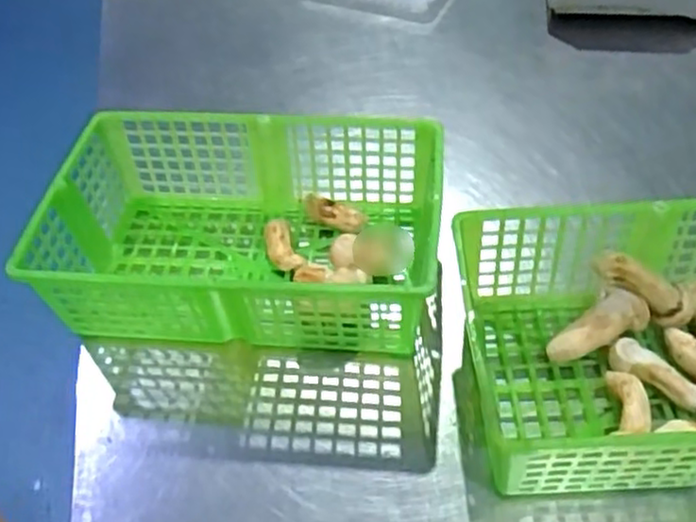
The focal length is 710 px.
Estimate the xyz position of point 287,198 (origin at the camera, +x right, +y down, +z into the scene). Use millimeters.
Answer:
(-62, -64, 731)

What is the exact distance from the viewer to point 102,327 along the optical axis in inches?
24.50

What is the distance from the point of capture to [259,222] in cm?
71.3

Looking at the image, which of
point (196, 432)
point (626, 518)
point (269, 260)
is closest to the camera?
point (626, 518)

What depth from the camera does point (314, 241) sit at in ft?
2.318

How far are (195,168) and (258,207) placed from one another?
74 millimetres

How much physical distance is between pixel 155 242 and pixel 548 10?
0.603 m

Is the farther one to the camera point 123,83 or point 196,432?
point 123,83

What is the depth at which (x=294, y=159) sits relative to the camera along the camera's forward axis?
701 millimetres

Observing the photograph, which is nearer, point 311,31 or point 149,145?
point 149,145

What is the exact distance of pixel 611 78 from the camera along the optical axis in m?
0.870

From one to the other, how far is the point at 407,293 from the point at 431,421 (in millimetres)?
118

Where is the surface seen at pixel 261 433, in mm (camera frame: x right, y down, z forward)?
(-69, 136, 565)

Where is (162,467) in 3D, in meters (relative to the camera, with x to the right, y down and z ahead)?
(-0.143, 0.159, 0.552)

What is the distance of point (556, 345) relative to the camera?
583 mm

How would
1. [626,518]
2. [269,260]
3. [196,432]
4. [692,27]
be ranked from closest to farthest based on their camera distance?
[626,518]
[196,432]
[269,260]
[692,27]

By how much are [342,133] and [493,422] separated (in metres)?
0.327

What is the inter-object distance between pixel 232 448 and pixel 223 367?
0.255ft

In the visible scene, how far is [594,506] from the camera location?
52.1 cm

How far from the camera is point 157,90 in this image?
0.947 m

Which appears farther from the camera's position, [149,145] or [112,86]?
[112,86]

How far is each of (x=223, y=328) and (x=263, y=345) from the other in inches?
1.48

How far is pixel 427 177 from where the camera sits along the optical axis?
0.697 meters
